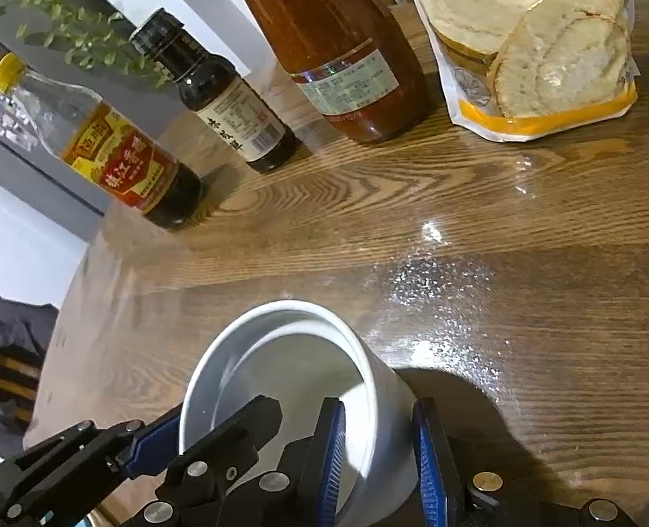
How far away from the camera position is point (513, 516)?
0.057m

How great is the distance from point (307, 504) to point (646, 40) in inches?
12.70

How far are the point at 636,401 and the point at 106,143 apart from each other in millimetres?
376

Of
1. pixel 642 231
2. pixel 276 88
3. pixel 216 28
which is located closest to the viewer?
pixel 642 231

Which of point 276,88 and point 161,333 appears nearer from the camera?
point 161,333

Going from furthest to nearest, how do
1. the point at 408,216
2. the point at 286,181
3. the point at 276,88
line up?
the point at 276,88, the point at 286,181, the point at 408,216

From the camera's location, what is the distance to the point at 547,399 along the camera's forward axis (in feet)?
0.394

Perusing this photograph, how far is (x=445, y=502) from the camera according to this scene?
64 millimetres

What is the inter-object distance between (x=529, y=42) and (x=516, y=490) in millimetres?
165

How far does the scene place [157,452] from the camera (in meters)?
0.123

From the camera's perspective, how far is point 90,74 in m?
0.972

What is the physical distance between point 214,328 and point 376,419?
18.3cm

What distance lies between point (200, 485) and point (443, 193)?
17.5 centimetres

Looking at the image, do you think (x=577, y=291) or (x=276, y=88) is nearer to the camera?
(x=577, y=291)

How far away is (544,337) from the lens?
13.2 cm

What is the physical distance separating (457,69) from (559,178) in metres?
0.073

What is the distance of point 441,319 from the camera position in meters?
0.162

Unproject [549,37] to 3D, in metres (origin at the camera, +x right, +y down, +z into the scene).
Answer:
(0.090, -0.100, 0.123)

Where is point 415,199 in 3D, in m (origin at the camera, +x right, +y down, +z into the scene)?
(0.049, -0.035, 0.205)

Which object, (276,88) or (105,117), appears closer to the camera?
(105,117)

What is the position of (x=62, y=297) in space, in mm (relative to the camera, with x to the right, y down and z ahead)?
(-1376, 128, 1676)

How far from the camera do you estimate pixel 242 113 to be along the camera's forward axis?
26.0 cm

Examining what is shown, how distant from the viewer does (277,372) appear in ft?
0.486
